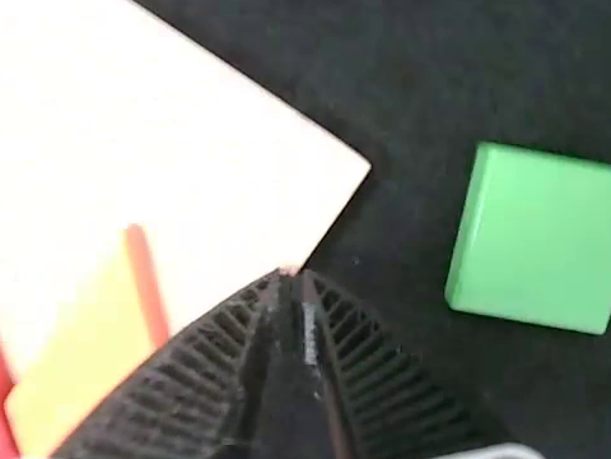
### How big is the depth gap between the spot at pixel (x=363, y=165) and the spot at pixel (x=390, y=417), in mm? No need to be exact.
34 millimetres.

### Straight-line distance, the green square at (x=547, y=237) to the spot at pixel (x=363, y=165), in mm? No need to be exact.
43 millimetres.

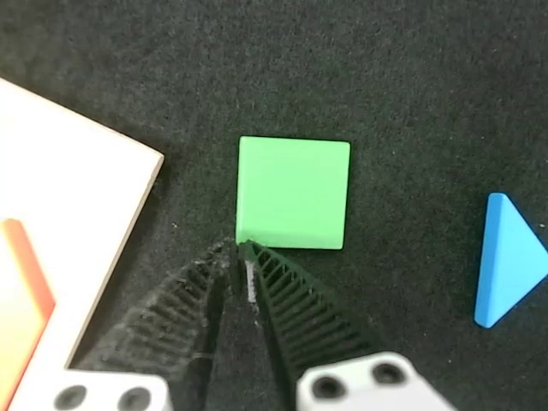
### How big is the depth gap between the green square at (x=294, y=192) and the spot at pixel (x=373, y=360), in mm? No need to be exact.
47 millimetres.

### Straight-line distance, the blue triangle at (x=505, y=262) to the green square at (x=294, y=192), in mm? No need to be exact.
78 millimetres.

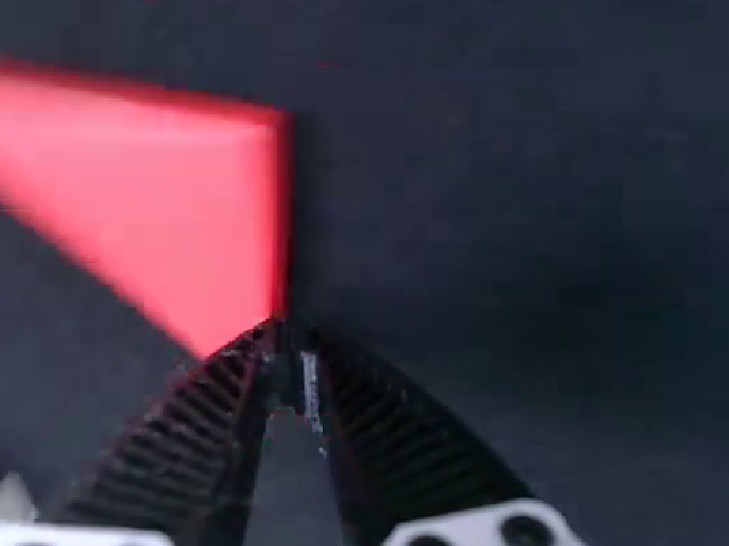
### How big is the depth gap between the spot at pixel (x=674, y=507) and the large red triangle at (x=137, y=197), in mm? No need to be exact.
24 millimetres.

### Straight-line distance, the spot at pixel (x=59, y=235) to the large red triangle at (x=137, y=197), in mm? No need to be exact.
31 millimetres.

